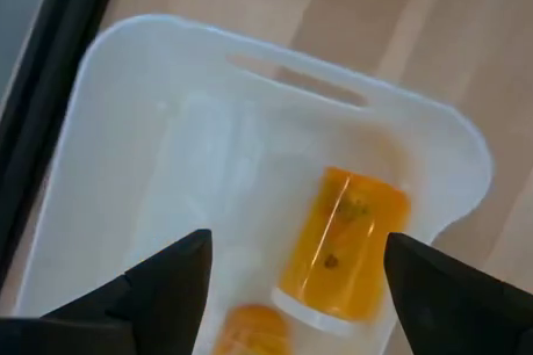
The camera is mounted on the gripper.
- Horizontally in the frame, is the hand to the right or left of the white cap at (321, 320)?
- Left.
- Is the orange bottle at (328, 292) outside the sphere of radius 20 centimetres centered on the gripper fingertips? (Y/N)
- N.
